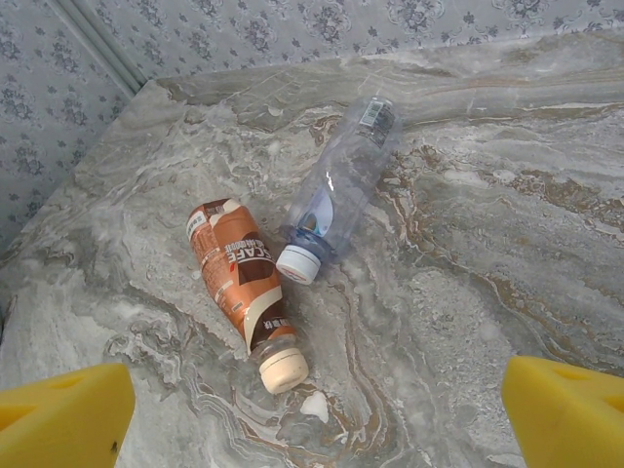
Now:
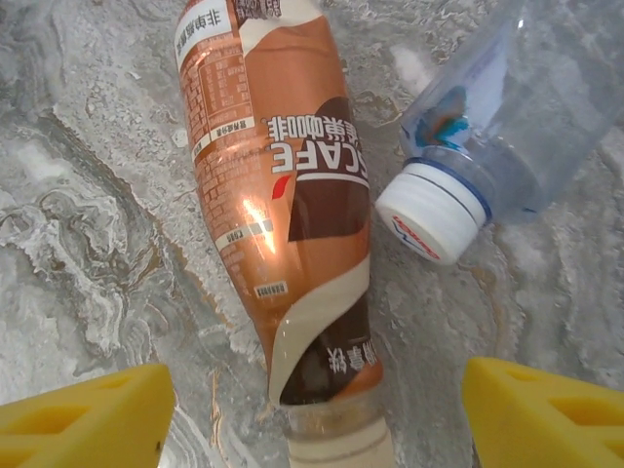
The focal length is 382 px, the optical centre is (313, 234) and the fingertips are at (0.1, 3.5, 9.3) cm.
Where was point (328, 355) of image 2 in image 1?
[263, 323]
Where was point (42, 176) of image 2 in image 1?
[129, 316]
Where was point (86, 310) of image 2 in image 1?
[161, 369]
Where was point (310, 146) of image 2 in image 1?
[241, 251]
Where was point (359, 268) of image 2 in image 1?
[274, 289]
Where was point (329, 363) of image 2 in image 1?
[264, 326]
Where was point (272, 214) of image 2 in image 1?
[231, 277]
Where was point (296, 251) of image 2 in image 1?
[243, 288]
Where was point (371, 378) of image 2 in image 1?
[285, 330]
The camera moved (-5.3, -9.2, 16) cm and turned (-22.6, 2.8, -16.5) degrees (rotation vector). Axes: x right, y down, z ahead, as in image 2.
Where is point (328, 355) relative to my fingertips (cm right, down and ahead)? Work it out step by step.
Same point in image 1: (263, 323)
Lens distortion: small
With the camera's turn undone = (263, 323) rotated by (22.6, -2.8, 16.5) degrees = (243, 152)
Parallax in y = 152 - 355 = -203 px
Pixels from centre = 152 - 234 = -82 px
Depth = (focal length × move down - pixels from centre × move ahead) / parallax = (382 × (-9.2) - (-82) × 16) / (-203) = (-3514.4 - (-1312)) / (-203) = -2202.4 / (-203) = 10.8 cm
Right of the camera = (x - centre x) × depth / focal length = (328 - 313) × 10.8 / 382 = 0.4 cm
Down from the camera = (y - centre y) × depth / focal length = (355 - 234) × 10.8 / 382 = 3.4 cm
Offset = (right, down, depth) - fingertips = (0.4, 3.4, 10.8) - (0.1, 3.5, 9.3) = (0.3, -0.1, 1.5) cm
Would closing now pinch that exact spot? maybe
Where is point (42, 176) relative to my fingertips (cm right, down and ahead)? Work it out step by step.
Same point in image 1: (129, 316)
Lens distortion: small
With the camera's turn undone = (129, 316) rotated by (22.6, -2.8, 16.5) degrees = (107, 104)
Parallax in y = 104 - 176 = -72 px
Pixels from centre = 104 - 234 = -130 px
Depth = (focal length × move down - pixels from centre × move ahead) / parallax = (382 × (-9.2) - (-130) × 16) / (-72) = (-3514.4 - (-2080)) / (-72) = -1434.4 / (-72) = 19.9 cm
Right of the camera ≈ -14.3 cm
Down from the camera ≈ -3.0 cm
Offset = (right, down, depth) - fingertips = (-14.3, -3.0, 19.9) - (0.1, 3.5, 9.3) = (-14.4, -6.5, 10.6) cm
Would closing now pinch that exact spot? no
